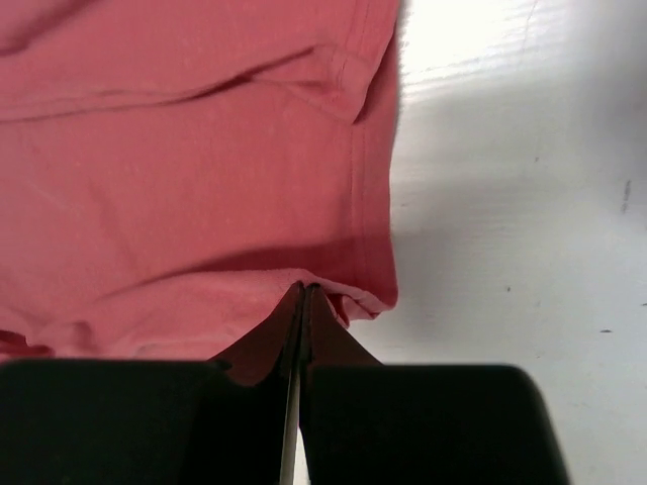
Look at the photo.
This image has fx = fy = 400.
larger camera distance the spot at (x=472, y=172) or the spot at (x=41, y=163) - the spot at (x=41, y=163)
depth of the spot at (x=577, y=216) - 180 mm
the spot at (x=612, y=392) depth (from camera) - 207 mm
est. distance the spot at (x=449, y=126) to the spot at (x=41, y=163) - 240 mm
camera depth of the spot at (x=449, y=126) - 179 mm
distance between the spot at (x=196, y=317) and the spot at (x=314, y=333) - 168 mm
